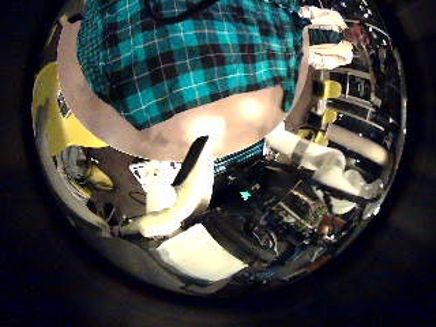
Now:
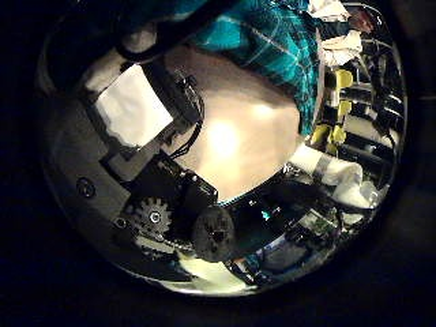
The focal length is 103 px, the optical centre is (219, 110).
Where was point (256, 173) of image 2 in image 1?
[235, 136]
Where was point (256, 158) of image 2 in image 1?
[236, 118]
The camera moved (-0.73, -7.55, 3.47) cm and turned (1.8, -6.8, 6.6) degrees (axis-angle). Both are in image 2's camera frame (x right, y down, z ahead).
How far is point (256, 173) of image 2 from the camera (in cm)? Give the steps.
In image 1: (235, 136)
Lens distortion: too large to triangulate
Depth ≈ 19.6 cm
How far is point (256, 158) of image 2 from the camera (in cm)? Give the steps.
In image 1: (236, 118)
Lens distortion: too large to triangulate
Depth ≈ 18.5 cm
